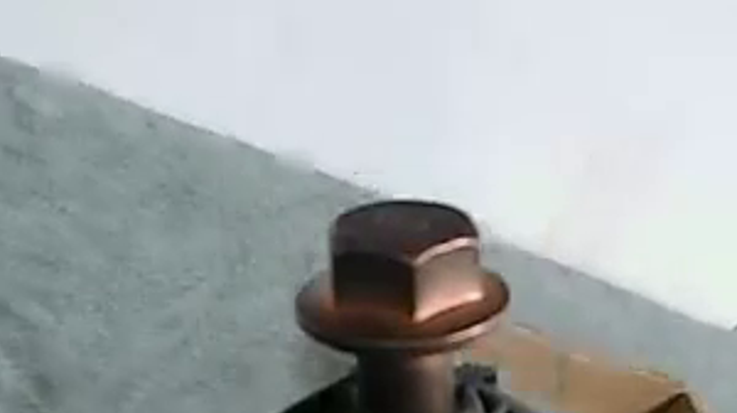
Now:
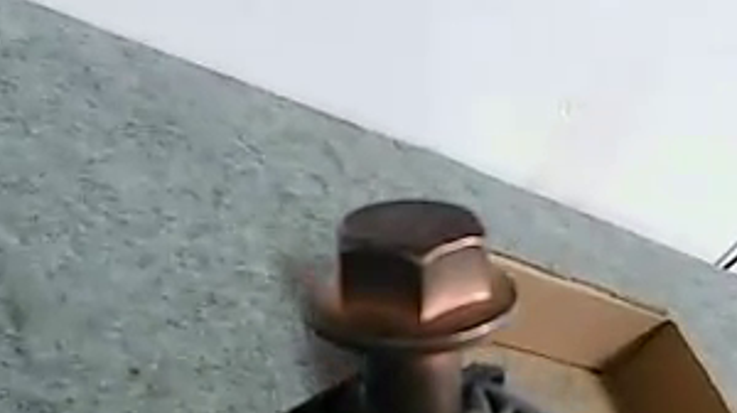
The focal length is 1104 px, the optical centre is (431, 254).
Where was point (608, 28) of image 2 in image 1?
[624, 102]
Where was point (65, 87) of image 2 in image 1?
[97, 163]
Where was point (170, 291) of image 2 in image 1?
[194, 364]
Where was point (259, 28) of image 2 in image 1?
[284, 102]
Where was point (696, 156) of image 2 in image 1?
[711, 225]
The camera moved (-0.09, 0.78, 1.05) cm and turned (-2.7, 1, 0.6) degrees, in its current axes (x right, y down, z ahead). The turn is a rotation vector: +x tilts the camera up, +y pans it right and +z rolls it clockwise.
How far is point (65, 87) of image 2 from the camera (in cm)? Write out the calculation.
In image 1: (97, 163)
Lens distortion: small
With the camera's turn undone = (97, 163) rotated by (2.7, -1, -0.6) degrees = (73, 113)
Disparity in y = 113 - 87 = 26 px
Pixels from centre = 113 - 254 = -141 px
Depth = (focal length * move down - pixels from centre * move ahead) / disparity = (1104 * 0.78 - (-141) * 1.05) / 26 = (861.12 - (-148.05)) / 26 = 1009.17 / 26 = 38.8 cm
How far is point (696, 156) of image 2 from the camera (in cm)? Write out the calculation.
In image 1: (711, 225)
Lens distortion: small
With the camera's turn undone = (711, 225) rotated by (2.7, -1, -0.6) degrees = (691, 170)
Disparity in y = 170 - 156 = 14 px
Pixels from centre = 170 - 254 = -84 px
Depth = (focal length * move down - pixels from centre * move ahead) / disparity = (1104 * 0.78 - (-84) * 1.05) / 14 = (861.12 - (-88.2)) / 14 = 949.32 / 14 = 67.8 cm
